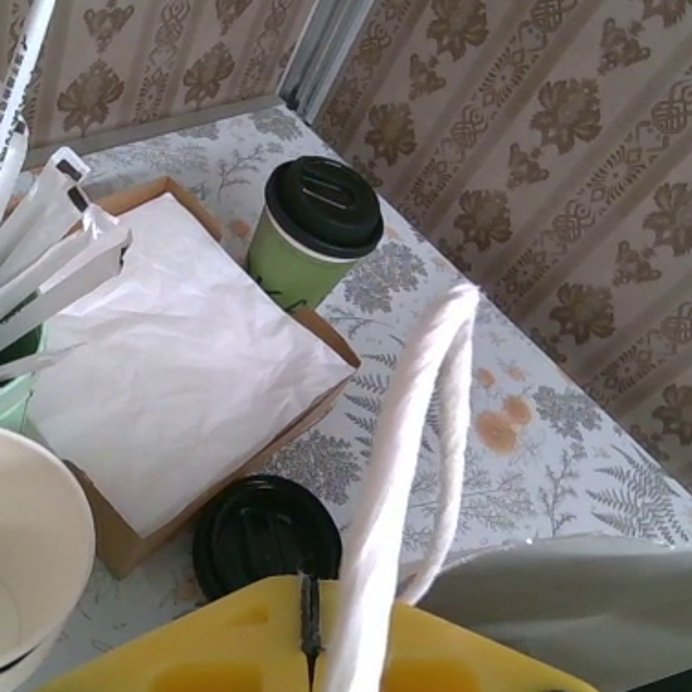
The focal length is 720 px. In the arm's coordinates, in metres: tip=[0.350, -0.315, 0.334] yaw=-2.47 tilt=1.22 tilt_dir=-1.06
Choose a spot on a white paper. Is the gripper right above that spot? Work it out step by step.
White paper: pixel (189, 369)
Going straight down, the gripper lands: below the picture
Offset right in the picture ≈ 0.032 m
Offset up in the picture ≈ 0.262 m
Picture right, in the arm's axes = (cos(yaw), sin(yaw)) = (cos(-2.47), sin(-2.47)) = (-0.783, -0.622)
Picture up, in the arm's axes = (-sin(yaw), cos(yaw)) = (0.622, -0.783)
Move = offset right × picture right + offset up × picture up = 0.032 × (-0.783, -0.622) + 0.262 × (0.622, -0.783) = (0.138, -0.225) m
Target = tip + move = (0.350, -0.315) + (0.138, -0.225) = (0.488, -0.540) m
Distance to move = √(0.138² + (-0.225)²) = 0.264 m
Lined up (within 0.02 m)? 0.264 ≥ 0.02, so no
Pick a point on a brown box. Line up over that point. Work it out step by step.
Brown box: pixel (125, 549)
Going straight down, the gripper lands: below the picture
Offset right in the picture ≈ 0.012 m
Offset up in the picture ≈ 0.139 m
Picture right, in the arm's axes = (cos(yaw), sin(yaw)) = (cos(-2.47), sin(-2.47)) = (-0.783, -0.622)
Picture up, in the arm's axes = (-sin(yaw), cos(yaw)) = (0.622, -0.783)
Move = offset right × picture right + offset up × picture up = 0.012 × (-0.783, -0.622) + 0.139 × (0.622, -0.783) = (0.077, -0.116) m
Target = tip + move = (0.350, -0.315) + (0.077, -0.116) = (0.427, -0.431) m
Distance to move = √(0.077² + (-0.116)²) = 0.139 m
Lined up before the move (within 0.02 m)? 0.139 ≥ 0.02, so no
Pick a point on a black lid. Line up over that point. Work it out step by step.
Black lid: pixel (263, 527)
Going straight down, the gripper lands: below the picture
Offset right in the picture ≈ 0.094 m
Offset up in the picture ≈ 0.176 m
Picture right, in the arm's axes = (cos(yaw), sin(yaw)) = (cos(-2.47), sin(-2.47)) = (-0.783, -0.622)
Picture up, in the arm's axes = (-sin(yaw), cos(yaw)) = (0.622, -0.783)
Move = offset right × picture right + offset up × picture up = 0.094 × (-0.783, -0.622) + 0.176 × (0.622, -0.783) = (0.036, -0.196) m
Target = tip + move = (0.350, -0.315) + (0.036, -0.196) = (0.386, -0.511) m
Distance to move = √(0.036² + (-0.196)²) = 0.199 m
Lined up before the move (within 0.02 m)? 0.199 ≥ 0.02, so no
